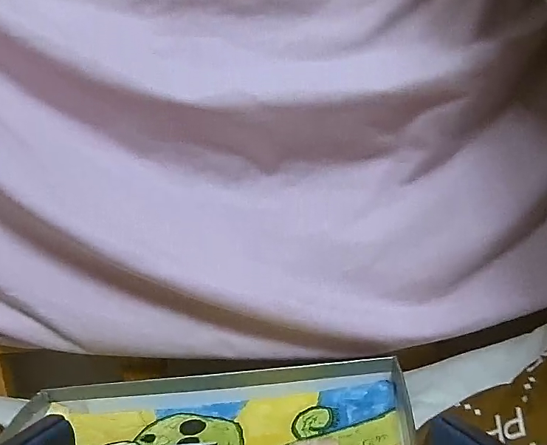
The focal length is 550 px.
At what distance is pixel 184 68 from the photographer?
1.695 ft

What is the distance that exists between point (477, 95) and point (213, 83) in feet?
0.834

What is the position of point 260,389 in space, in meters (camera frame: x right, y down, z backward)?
(-0.012, 0.148, -0.478)

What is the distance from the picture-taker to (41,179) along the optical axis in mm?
492

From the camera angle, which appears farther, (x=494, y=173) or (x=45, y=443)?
(x=494, y=173)

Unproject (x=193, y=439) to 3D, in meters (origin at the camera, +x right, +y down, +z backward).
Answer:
(-0.068, 0.184, -0.442)

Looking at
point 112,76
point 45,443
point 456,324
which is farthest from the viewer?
point 112,76

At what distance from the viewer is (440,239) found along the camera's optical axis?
491 mm

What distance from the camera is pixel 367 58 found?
520mm

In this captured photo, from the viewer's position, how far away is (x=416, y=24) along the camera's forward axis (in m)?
0.535

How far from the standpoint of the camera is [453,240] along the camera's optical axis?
1.604 feet

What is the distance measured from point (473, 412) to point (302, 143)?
28.4 centimetres

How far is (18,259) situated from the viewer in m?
0.501

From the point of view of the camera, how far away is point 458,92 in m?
0.503

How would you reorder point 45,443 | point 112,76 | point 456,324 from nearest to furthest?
point 45,443 < point 456,324 < point 112,76

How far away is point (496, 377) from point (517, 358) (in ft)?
0.097

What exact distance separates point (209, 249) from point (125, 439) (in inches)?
7.42

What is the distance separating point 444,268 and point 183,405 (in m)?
0.270

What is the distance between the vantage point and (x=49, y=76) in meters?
0.519

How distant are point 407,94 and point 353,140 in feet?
0.223

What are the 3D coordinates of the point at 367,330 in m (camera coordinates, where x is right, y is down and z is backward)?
(0.081, 0.091, -0.463)

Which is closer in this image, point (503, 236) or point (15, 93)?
point (503, 236)
